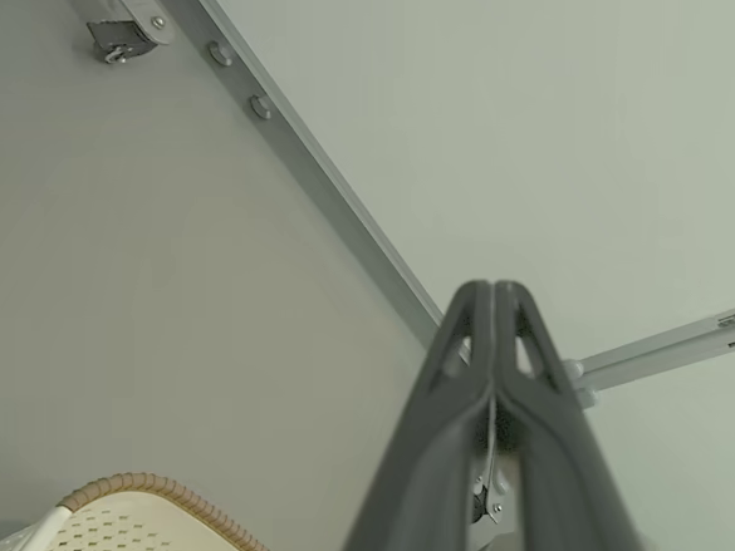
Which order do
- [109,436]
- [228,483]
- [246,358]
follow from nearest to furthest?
[109,436], [228,483], [246,358]

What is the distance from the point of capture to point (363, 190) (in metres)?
0.896

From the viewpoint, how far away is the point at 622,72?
0.698 m

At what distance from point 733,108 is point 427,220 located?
1.414 ft

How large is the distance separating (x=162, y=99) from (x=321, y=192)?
10.62 inches

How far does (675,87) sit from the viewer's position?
27.12 inches

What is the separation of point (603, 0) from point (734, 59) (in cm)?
17.0

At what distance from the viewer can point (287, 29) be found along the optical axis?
2.605 feet

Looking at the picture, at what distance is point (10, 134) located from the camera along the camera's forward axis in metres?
0.623

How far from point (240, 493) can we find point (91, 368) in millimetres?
199

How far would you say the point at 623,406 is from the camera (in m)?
0.988

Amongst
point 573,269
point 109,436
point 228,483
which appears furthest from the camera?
point 573,269

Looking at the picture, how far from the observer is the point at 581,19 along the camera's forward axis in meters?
0.680

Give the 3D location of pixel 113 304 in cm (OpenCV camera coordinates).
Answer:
(-24.1, 2.7, 64.2)

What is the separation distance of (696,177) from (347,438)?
57.4cm

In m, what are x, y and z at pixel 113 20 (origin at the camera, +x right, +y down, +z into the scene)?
(-0.267, -0.274, 0.701)

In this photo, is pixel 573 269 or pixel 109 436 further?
pixel 573 269

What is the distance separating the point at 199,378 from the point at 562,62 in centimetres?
55.1

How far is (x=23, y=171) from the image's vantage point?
0.618 metres

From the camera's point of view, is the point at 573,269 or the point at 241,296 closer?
the point at 241,296

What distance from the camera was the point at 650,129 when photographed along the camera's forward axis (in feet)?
2.381

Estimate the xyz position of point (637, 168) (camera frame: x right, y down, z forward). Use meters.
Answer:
(0.354, -0.142, 0.759)

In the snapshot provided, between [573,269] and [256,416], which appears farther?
[573,269]
